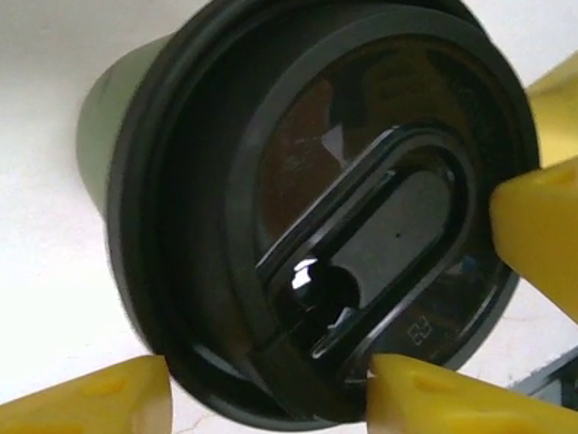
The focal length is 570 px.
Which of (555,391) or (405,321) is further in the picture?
(555,391)

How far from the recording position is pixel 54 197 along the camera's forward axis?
0.597ft

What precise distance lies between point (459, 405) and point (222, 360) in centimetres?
3.9

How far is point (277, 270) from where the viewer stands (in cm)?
8.8

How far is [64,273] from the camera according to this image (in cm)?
19.0

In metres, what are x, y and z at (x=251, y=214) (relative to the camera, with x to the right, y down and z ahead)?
(-0.005, 0.000, 0.082)

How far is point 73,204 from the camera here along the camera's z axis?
0.185 metres

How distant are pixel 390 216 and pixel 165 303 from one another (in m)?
0.040

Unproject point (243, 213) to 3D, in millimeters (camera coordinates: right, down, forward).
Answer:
(-6, -1, 81)

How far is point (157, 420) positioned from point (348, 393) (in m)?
0.031

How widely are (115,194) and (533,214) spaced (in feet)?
0.220

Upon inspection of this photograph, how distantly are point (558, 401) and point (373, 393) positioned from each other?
320mm

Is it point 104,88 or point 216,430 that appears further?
point 216,430

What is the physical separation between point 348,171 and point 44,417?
56mm

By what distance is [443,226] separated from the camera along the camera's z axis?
102mm

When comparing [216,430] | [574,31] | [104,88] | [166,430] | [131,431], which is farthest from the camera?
[574,31]

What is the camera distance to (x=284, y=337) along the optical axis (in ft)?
0.288

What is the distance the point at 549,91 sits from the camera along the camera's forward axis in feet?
0.440

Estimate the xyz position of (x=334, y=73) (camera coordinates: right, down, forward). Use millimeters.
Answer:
(7, -22, 88)

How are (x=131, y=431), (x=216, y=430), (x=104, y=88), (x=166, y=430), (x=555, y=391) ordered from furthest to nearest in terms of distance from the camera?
1. (x=555, y=391)
2. (x=216, y=430)
3. (x=104, y=88)
4. (x=166, y=430)
5. (x=131, y=431)

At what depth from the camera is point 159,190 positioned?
0.291 ft

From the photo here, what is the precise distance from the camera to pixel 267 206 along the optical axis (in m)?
0.086

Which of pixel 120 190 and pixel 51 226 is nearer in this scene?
pixel 120 190
